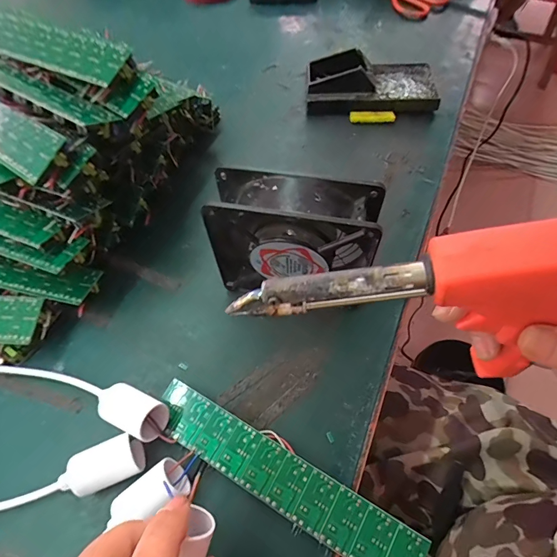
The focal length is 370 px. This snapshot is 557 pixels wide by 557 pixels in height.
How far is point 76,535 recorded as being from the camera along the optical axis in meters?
0.252

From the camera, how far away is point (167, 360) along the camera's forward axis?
0.314 m

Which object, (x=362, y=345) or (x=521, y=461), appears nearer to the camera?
(x=362, y=345)

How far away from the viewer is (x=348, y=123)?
447 mm

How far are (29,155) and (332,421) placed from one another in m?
0.293

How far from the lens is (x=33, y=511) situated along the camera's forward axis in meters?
0.259

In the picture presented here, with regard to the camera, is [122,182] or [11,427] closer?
[11,427]

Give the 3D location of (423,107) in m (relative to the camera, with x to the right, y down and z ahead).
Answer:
(0.175, -0.208, 0.450)

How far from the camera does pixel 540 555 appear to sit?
9.96 inches

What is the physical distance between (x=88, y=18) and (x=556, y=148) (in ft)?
5.195

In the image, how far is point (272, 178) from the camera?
0.257m

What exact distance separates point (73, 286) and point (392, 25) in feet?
1.944

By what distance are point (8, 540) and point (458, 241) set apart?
338 millimetres

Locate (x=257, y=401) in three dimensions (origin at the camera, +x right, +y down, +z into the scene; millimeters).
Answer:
(-17, 97, 293)

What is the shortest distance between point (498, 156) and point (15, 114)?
155.5 cm

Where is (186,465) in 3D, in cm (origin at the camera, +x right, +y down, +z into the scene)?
(-6.5, 13.2, 26.4)

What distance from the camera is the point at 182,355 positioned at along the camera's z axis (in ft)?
1.040

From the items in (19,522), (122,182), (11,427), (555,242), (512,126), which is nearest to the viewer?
(555,242)

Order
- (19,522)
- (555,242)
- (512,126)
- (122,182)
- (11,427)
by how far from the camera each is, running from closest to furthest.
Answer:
(555,242), (19,522), (11,427), (122,182), (512,126)

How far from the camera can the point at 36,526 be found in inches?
10.04

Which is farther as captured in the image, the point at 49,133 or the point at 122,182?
the point at 122,182

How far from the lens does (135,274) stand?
1.175 ft

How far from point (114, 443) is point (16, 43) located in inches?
12.81
